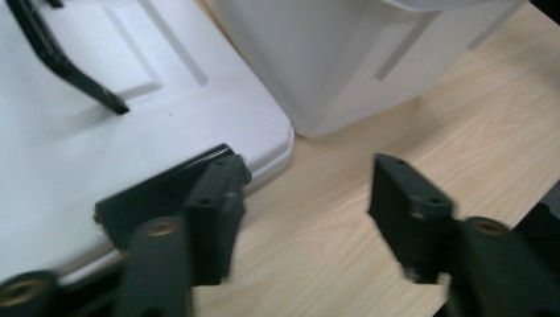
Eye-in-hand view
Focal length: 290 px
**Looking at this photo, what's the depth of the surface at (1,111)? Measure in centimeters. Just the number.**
15.0

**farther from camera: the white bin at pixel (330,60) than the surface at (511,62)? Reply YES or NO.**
NO

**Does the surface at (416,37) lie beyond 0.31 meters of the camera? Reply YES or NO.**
NO

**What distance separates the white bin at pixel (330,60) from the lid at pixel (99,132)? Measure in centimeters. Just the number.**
13.1

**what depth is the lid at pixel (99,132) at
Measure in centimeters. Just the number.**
15.5

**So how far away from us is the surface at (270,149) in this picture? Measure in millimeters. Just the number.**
181

